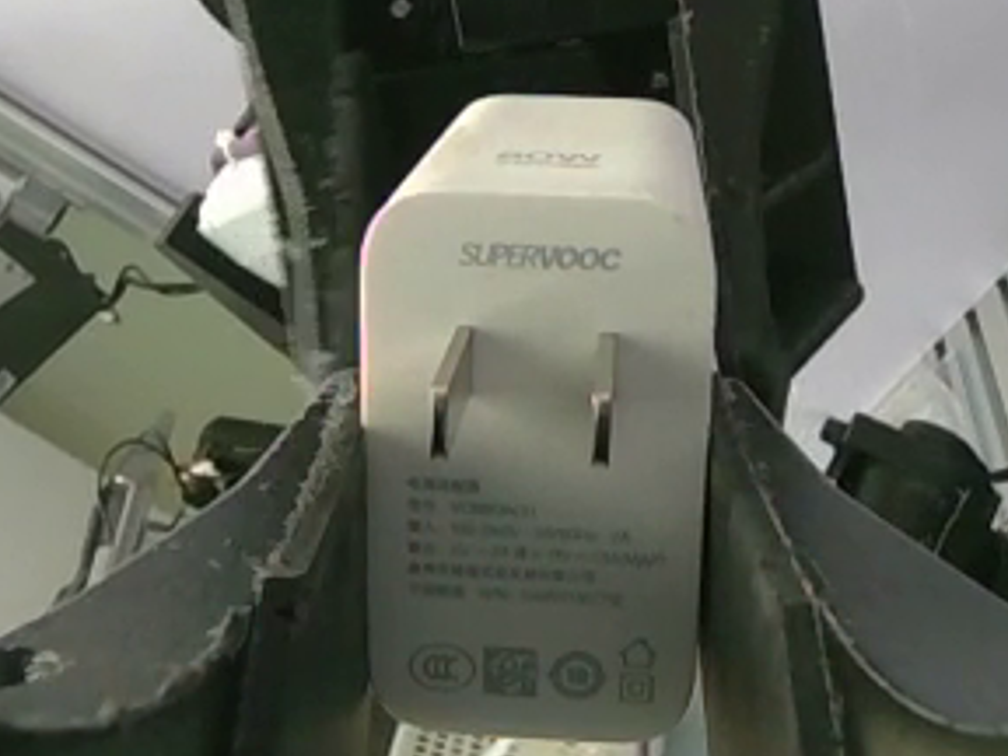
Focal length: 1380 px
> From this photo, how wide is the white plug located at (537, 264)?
Roughly 3.1 cm.
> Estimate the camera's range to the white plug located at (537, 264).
Roughly 11.9 cm.
